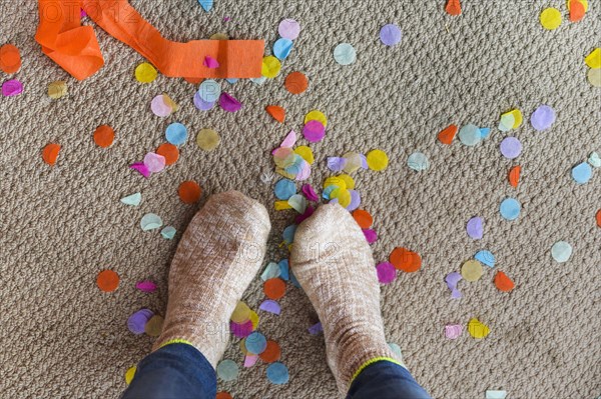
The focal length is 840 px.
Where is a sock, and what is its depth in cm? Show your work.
Location: (341, 290)
Edges: (321, 208), (361, 368)
Apparent size = sqrt((361 - 321)**2 + (368 - 208)**2) = 165 px
Physical size ~ 18.0 cm
Depth = focal length * physical size / apparent size = 840 * 18.0 / 165 = 91.6 cm
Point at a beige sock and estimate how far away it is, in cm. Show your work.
Location: (214, 271)
Edges: (188, 341), (242, 195)
Apparent size = sqrt((242 - 188)**2 + (341 - 195)**2) = 156 px
Physical size ~ 17.0 cm
Depth = focal length * physical size / apparent size = 840 * 17.0 / 156 = 91.5 cm
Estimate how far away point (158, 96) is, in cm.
92.9
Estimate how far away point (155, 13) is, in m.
0.929
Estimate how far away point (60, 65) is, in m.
0.925
